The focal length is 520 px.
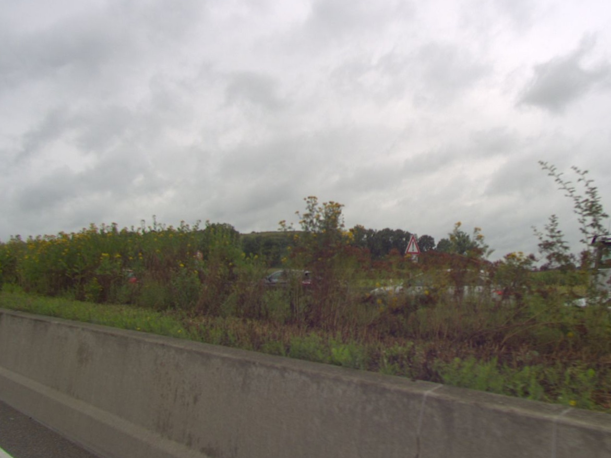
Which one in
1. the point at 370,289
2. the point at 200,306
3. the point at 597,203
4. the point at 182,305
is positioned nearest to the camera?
the point at 597,203

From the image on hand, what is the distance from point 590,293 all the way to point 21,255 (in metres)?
13.6

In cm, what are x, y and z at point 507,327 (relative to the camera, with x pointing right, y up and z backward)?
(175, -83, -431)

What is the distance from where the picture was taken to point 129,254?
9.66 meters

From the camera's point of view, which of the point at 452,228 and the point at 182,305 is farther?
the point at 182,305

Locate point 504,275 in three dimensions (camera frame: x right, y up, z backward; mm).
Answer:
(1550, -347, -3895)

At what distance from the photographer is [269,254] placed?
5730 mm

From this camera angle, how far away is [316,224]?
514 cm

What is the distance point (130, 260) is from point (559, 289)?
715 centimetres

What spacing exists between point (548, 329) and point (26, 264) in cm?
1103

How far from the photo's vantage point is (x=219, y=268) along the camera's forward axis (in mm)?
7534

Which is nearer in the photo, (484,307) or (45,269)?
(484,307)

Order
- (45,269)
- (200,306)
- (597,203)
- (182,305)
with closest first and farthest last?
(597,203), (200,306), (182,305), (45,269)

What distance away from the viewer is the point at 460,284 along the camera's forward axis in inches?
172

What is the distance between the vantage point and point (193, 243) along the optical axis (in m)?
7.79

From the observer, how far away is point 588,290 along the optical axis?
3.20 meters

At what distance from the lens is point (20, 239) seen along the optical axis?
14.0m

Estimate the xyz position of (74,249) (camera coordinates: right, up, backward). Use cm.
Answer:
(-446, -40, -1077)

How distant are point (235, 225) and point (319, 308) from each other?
8.12 ft

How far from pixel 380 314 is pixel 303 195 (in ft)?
4.51

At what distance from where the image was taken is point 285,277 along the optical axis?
588cm

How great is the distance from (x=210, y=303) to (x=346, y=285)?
2.36 meters
